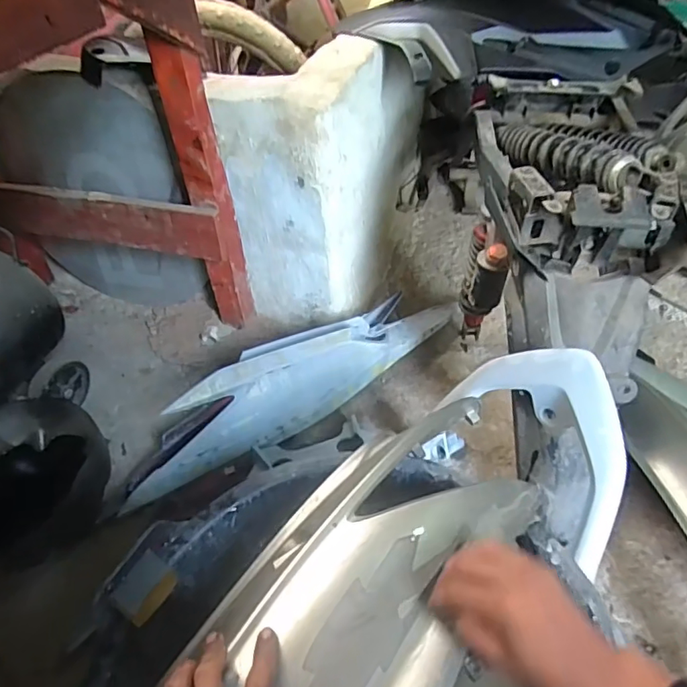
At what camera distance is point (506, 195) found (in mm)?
699

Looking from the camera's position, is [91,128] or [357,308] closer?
[91,128]

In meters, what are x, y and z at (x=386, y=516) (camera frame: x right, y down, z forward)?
(0.040, 0.160, 0.485)

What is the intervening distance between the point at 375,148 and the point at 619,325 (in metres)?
0.557

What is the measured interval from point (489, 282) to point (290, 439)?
0.408 m

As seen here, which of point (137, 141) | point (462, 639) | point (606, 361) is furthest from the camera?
point (137, 141)

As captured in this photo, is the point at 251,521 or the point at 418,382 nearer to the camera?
the point at 251,521

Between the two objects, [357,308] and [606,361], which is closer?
[606,361]

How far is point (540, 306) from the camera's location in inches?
26.41

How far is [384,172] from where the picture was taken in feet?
3.694

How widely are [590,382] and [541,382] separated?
59 millimetres

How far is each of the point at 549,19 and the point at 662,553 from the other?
0.842 metres

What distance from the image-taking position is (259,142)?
2.634 ft

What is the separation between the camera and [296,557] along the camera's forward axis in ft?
1.501

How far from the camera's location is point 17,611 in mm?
705

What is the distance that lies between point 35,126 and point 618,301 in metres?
0.974

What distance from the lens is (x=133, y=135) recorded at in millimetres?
878

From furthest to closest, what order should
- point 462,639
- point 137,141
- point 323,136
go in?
1. point 137,141
2. point 323,136
3. point 462,639

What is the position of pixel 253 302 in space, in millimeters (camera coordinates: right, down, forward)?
(-175, -79, 1024)

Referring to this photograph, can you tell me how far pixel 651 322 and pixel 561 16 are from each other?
59.4cm

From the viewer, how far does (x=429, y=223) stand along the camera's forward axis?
1.312m

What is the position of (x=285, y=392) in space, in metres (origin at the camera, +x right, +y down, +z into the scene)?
(-0.092, 0.078, 0.839)

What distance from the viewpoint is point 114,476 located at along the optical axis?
2.829 ft
